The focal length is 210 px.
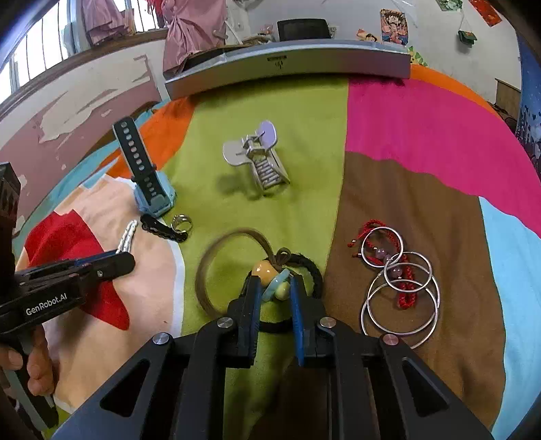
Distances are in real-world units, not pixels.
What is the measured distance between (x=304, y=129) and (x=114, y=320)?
0.741 ft

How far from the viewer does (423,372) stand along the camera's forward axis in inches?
1.61

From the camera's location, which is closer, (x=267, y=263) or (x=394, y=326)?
(x=394, y=326)

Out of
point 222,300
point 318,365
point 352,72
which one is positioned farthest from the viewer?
point 352,72

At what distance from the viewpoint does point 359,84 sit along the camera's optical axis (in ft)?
0.630

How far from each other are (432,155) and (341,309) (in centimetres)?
15.3

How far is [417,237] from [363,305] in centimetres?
5.7

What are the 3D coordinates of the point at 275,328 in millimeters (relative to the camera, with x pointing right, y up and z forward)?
(3, -62, 109)

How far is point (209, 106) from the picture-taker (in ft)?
0.817

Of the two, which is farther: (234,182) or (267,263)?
(234,182)

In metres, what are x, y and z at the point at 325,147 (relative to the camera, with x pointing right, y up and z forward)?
(0.047, 0.063, 0.169)

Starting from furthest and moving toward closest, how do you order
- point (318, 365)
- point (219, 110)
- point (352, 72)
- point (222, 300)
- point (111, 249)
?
point (219, 110)
point (352, 72)
point (111, 249)
point (222, 300)
point (318, 365)

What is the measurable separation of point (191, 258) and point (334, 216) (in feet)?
0.354

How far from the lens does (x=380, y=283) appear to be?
0.107 metres

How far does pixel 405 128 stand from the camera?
0.502ft

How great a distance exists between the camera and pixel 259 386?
89 millimetres

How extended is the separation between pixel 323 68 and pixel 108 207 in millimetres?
299

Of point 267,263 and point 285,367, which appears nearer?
point 285,367

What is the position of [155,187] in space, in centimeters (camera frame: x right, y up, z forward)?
(-9.7, 2.8, 15.6)

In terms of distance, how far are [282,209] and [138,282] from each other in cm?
12.7

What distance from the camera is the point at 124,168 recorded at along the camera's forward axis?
0.775 feet

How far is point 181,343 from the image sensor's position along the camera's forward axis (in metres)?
0.064

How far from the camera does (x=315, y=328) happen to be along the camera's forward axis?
0.241 ft
